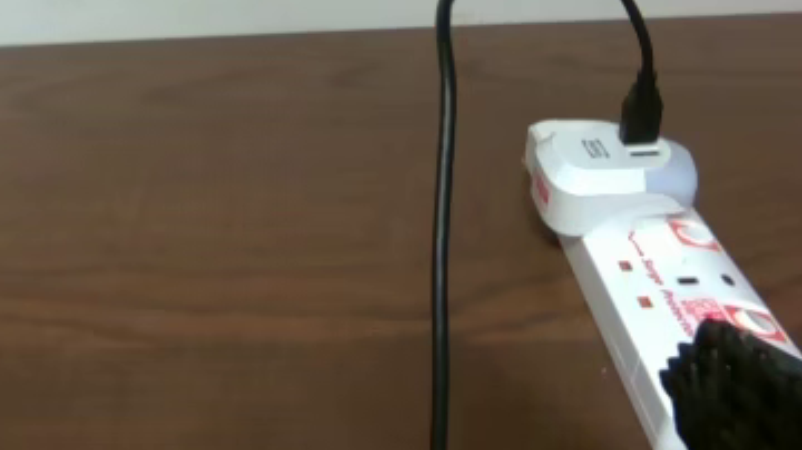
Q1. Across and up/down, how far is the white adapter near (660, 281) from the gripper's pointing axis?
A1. right 0.150 m, down 0.110 m

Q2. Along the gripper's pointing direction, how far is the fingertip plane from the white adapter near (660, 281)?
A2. approx. 0.180 m

